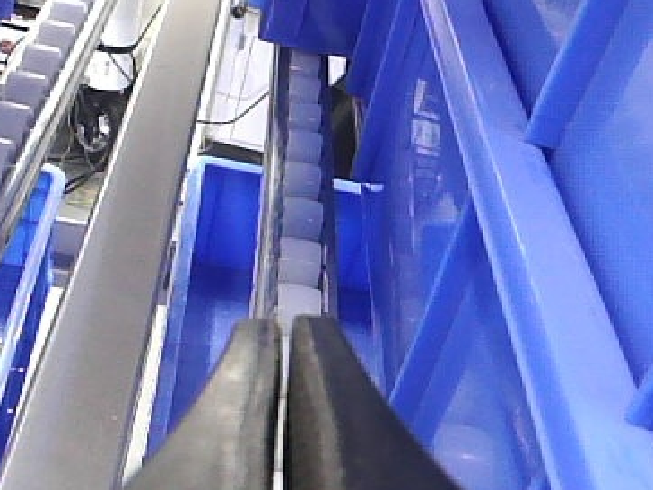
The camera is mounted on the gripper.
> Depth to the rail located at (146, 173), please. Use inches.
Roughly 17.3 in
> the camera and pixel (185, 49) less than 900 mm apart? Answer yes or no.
Yes
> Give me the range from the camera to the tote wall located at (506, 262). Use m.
Roughly 0.220 m
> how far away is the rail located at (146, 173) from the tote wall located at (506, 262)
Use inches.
Roughly 10.3 in
